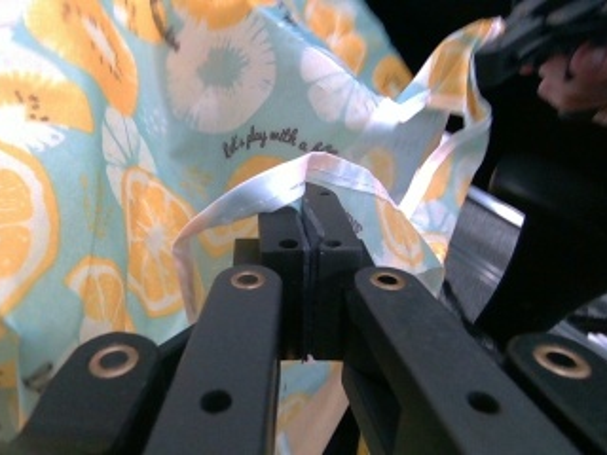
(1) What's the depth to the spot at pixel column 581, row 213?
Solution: I'd say 39.6 centimeters.
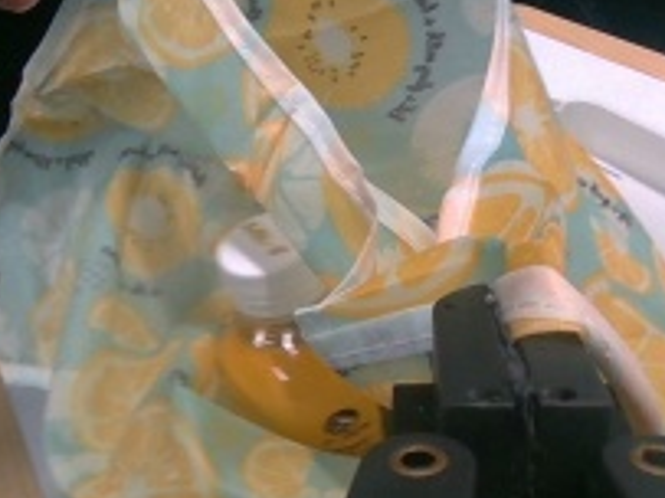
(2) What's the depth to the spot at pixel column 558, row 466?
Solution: I'd say 7.5 centimeters.
